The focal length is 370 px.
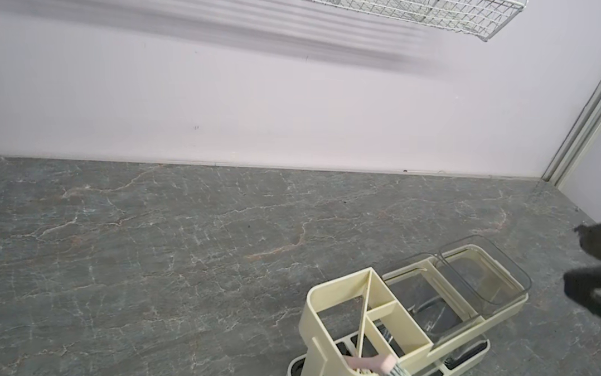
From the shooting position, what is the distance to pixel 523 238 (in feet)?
1.99

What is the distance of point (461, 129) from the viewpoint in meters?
0.72

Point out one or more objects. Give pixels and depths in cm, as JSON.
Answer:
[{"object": "toothbrush holder", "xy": [323, 348], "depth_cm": 26.5}]

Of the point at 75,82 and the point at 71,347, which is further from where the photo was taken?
the point at 75,82

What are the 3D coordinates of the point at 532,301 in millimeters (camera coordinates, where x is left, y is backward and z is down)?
(-323, -485, 148)

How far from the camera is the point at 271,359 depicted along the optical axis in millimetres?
360

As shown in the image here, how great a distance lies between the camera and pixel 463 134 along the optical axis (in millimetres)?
728

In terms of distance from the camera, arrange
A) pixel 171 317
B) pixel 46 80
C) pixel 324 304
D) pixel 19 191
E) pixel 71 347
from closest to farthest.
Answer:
pixel 324 304, pixel 71 347, pixel 171 317, pixel 19 191, pixel 46 80

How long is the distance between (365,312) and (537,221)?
0.54 metres

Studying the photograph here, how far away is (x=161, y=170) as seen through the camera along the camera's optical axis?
1.863 ft

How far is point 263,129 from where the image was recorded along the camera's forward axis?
63.2cm

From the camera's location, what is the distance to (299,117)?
2.082 ft

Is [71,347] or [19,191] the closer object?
[71,347]

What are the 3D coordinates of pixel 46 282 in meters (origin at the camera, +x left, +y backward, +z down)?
(0.248, -0.390, 0.089)

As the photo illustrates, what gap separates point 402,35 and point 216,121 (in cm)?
32.0

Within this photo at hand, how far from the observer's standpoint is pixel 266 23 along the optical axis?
1.817ft

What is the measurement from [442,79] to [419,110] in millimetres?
62

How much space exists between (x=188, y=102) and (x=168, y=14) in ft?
0.37
